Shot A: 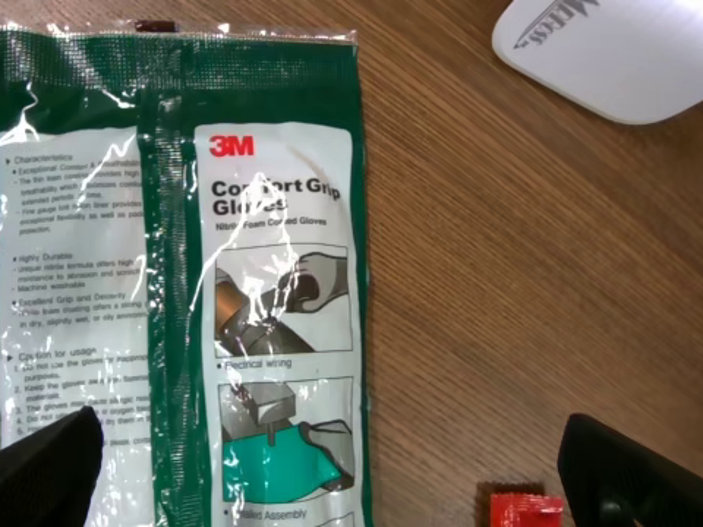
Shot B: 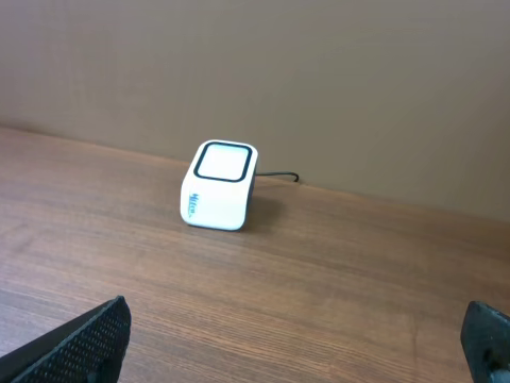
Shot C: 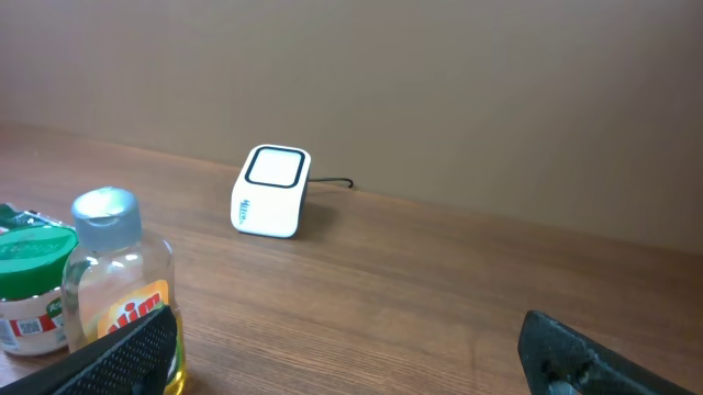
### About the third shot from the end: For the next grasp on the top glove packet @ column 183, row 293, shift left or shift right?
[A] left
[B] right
[A] left

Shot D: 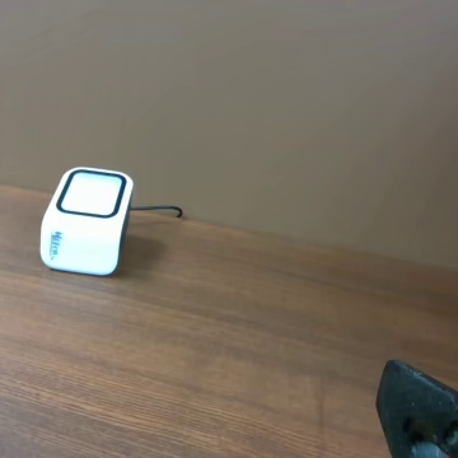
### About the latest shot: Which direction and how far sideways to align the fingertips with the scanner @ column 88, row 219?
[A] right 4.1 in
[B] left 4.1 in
[B] left 4.1 in

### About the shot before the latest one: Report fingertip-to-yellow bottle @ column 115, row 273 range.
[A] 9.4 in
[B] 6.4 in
[B] 6.4 in

